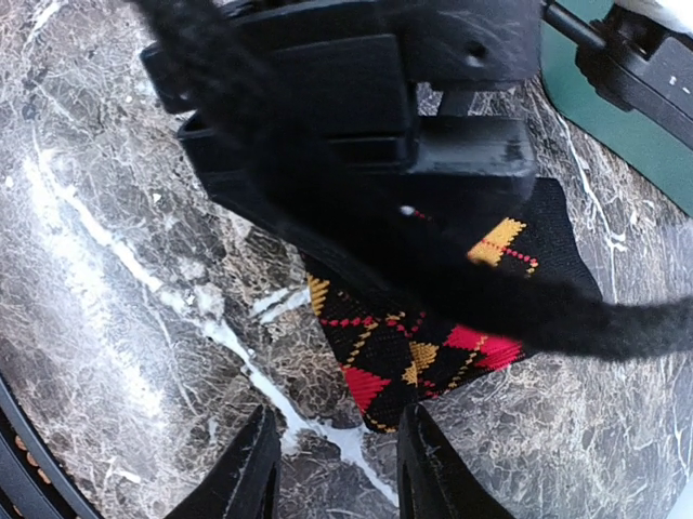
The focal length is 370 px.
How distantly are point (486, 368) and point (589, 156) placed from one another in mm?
174

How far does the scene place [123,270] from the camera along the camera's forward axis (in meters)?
0.127

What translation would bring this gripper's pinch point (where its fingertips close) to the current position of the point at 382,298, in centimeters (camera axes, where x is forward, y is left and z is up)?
(2.8, -1.5, 3.9)

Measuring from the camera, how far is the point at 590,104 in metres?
0.178

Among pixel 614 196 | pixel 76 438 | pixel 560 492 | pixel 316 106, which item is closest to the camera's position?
pixel 316 106

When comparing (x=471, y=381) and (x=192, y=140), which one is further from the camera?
(x=471, y=381)

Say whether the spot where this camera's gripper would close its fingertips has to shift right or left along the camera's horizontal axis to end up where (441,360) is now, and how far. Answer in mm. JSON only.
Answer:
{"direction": "right", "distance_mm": 45}

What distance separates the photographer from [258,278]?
142 mm

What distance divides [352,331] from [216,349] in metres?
0.053

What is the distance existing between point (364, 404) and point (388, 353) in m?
0.020

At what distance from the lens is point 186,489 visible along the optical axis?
0.408ft

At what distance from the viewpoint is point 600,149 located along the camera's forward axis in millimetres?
220

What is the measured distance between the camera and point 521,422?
17.5 centimetres

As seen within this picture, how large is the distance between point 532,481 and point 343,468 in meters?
0.128

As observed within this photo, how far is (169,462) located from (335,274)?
0.334ft

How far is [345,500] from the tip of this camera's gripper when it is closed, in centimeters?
7.6

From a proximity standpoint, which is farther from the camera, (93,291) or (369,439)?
(369,439)

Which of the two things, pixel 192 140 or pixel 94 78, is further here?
pixel 94 78

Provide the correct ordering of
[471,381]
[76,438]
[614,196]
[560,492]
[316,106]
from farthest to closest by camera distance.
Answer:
[614,196] > [560,492] > [471,381] > [76,438] > [316,106]

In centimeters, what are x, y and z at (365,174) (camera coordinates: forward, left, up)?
(6.5, -0.5, 1.5)

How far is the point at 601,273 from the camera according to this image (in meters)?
0.206

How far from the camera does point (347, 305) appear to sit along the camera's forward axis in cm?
12.9

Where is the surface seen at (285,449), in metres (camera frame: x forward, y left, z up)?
(0.138, 0.021, -0.078)

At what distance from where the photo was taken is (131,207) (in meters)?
0.129

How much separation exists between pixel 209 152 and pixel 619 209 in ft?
0.928

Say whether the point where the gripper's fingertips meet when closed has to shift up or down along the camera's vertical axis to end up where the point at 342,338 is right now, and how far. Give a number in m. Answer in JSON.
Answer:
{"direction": "up", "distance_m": 0.024}

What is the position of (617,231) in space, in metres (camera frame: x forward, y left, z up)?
(0.217, -0.205, 0.020)
